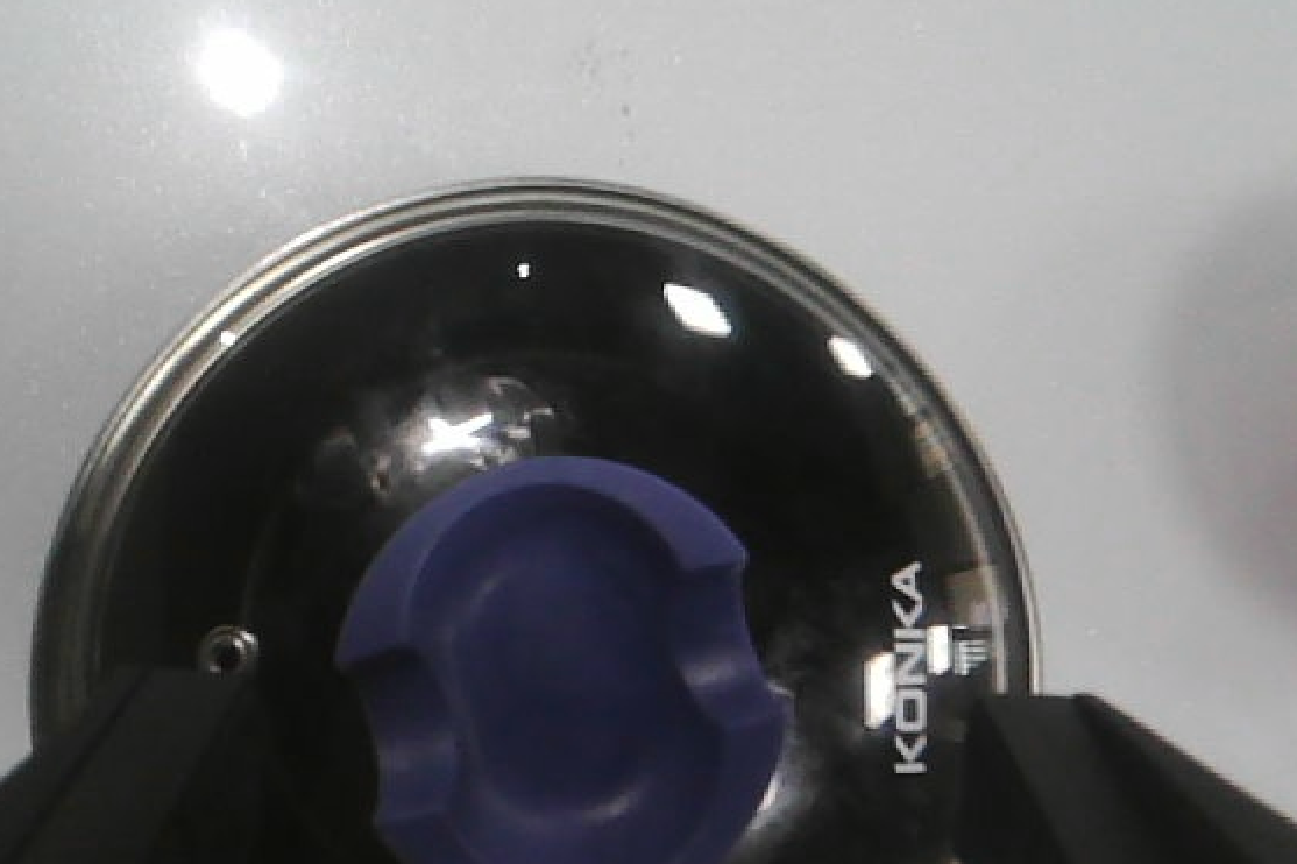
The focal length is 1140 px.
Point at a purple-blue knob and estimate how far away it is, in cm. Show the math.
Position in the image: (562, 692)
Opposite edges: (374, 746), (750, 641)
Apparent span = √((750 - 374)² + (746 - 641)²) = 390 px
True span ≈ 5.1 cm
Depth = focal length · true span / apparent span = 1140 · 5.1 / 390 = 14.9 cm
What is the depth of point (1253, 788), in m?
0.30
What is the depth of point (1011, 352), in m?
0.30
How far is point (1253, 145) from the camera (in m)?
0.31
